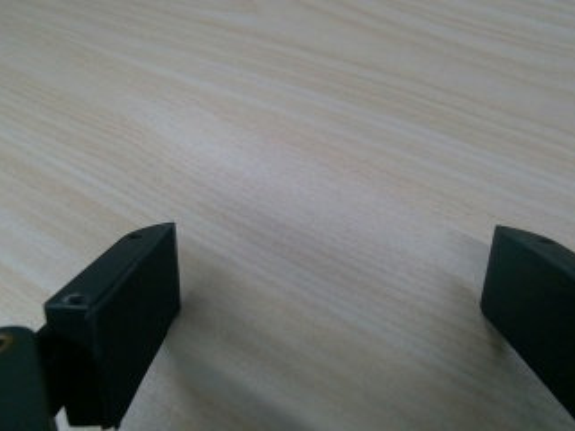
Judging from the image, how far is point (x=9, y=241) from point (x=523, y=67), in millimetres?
184mm

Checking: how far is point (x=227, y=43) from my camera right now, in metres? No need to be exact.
0.15m

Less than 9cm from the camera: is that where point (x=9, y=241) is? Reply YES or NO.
NO

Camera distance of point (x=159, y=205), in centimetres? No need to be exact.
12cm

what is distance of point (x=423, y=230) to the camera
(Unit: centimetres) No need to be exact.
11cm

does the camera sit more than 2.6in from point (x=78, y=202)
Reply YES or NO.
YES

